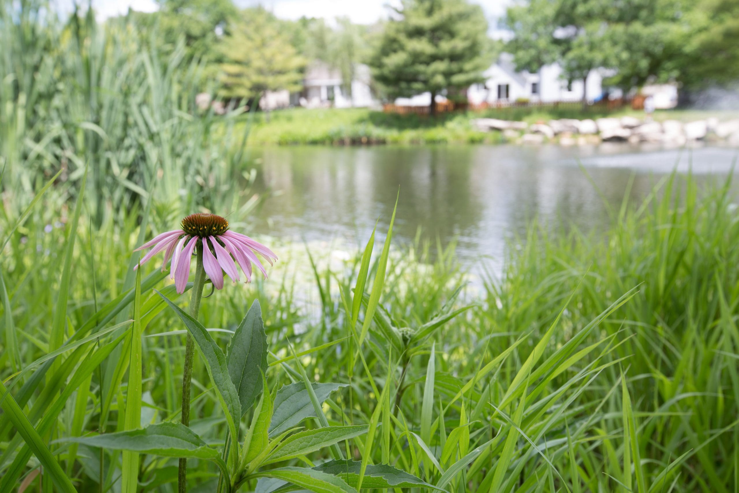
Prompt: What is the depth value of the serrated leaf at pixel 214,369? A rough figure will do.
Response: It's about 44 cm away.

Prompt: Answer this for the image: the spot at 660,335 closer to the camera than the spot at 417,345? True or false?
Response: false

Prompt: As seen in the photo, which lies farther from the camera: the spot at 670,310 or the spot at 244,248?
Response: The spot at 670,310, it's more distant.

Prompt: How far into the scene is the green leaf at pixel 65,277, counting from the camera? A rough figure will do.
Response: About 46 cm.

